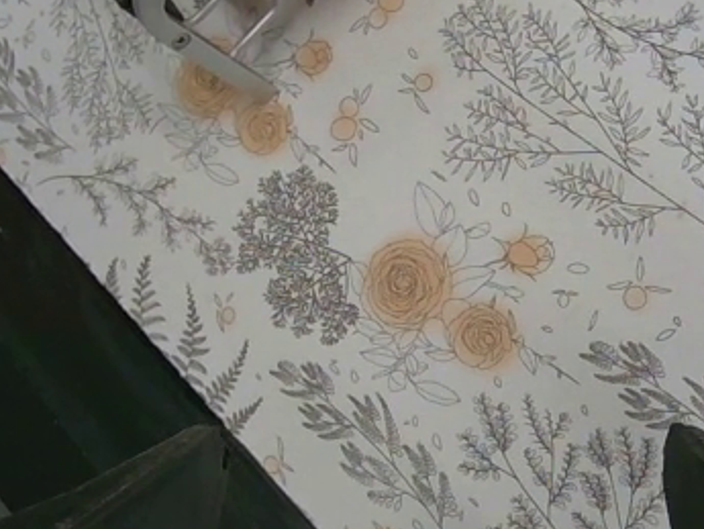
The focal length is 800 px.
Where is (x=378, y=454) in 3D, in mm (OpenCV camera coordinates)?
(12, 82, 343)

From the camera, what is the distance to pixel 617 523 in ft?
0.966

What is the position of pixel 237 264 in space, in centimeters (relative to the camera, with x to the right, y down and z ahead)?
(-5.2, 0.1, 38.7)

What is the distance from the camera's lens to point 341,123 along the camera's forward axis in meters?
0.372

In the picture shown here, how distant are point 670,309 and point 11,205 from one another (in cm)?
34.7

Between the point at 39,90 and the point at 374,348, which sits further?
the point at 39,90

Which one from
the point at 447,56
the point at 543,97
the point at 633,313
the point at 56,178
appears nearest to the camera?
the point at 633,313

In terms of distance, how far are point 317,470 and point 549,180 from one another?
16.1cm

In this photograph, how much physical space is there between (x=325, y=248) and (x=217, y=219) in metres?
0.060

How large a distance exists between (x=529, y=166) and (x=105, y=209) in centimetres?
21.9

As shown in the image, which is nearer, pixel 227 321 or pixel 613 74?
pixel 613 74

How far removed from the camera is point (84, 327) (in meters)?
0.423

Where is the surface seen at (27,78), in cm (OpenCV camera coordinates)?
(-17.1, -9.8, 46.1)

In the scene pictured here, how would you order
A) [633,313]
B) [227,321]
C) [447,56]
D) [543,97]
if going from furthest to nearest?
[227,321] > [447,56] > [543,97] > [633,313]

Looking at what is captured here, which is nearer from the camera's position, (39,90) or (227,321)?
(227,321)

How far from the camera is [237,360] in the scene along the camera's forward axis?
380 mm

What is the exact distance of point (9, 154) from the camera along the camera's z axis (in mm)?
460

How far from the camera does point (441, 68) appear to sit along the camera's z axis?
354mm

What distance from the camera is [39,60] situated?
45.9 cm

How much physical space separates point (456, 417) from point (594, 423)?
58 millimetres

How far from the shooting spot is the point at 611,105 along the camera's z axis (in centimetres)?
31.9

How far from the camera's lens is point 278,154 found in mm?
385

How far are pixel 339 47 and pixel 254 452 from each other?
188 millimetres
